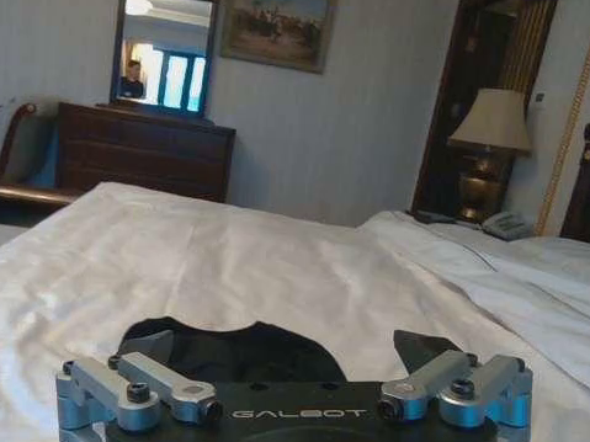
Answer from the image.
The clothes near (232, 353) to the point at (456, 184), how far (feet)?
Answer:
11 ft
Tell me the distance between the camera and the point at (52, 47). [feet]
Answer:
11 ft
So how far is the point at (21, 191) from the point at (531, 202) (feet)?
Answer:
8 ft
